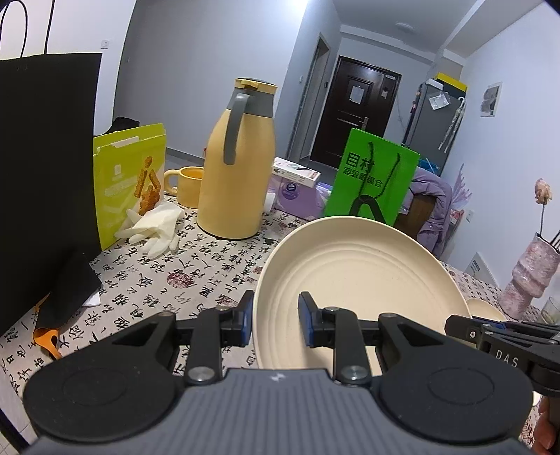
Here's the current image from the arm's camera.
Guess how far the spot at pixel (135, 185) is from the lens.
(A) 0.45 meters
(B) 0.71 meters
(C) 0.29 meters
(A) 0.45 meters
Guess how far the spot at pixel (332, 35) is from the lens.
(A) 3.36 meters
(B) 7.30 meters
(A) 3.36 meters
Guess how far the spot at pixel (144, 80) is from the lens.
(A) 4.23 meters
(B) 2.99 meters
(B) 2.99 meters
